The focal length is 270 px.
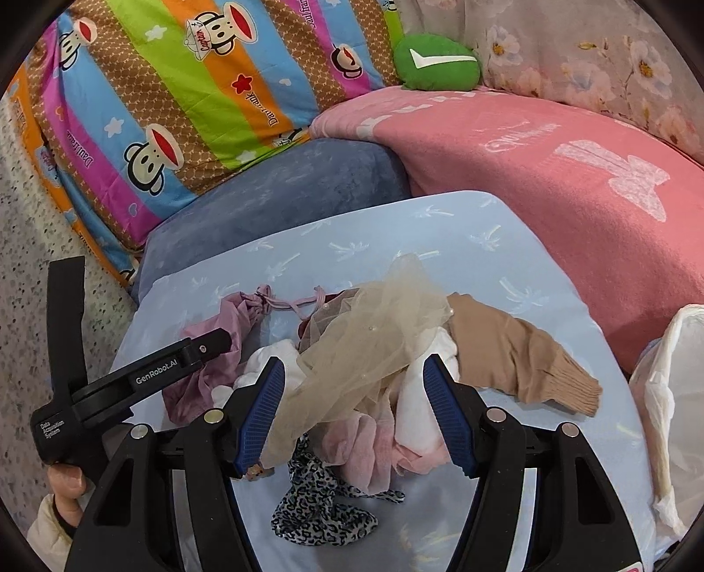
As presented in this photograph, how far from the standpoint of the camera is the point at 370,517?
0.426ft

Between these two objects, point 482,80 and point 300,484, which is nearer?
point 300,484

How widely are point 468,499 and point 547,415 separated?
8.1 cm

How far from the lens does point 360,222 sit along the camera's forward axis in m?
0.364

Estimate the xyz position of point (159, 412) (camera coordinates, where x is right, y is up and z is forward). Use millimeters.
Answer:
(-224, -135, 234)

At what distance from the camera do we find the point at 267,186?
626mm

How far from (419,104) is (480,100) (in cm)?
19.1

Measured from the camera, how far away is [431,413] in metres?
0.138

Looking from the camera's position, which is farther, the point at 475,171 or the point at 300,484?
the point at 475,171

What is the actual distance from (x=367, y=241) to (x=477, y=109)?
0.539 m

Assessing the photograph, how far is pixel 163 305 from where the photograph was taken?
0.388m

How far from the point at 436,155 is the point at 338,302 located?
0.406 m

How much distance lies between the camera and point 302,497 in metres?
0.135

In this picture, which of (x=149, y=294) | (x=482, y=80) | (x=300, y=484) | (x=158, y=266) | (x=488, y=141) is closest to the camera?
(x=300, y=484)

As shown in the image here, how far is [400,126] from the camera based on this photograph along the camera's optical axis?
530 mm

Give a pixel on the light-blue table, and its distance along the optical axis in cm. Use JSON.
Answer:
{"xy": [506, 264], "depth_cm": 24.7}

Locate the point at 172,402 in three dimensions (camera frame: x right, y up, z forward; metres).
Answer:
(-0.171, -0.100, 0.201)

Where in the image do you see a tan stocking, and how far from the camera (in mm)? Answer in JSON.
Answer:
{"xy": [519, 356], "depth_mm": 164}

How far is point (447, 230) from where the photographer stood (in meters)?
0.307
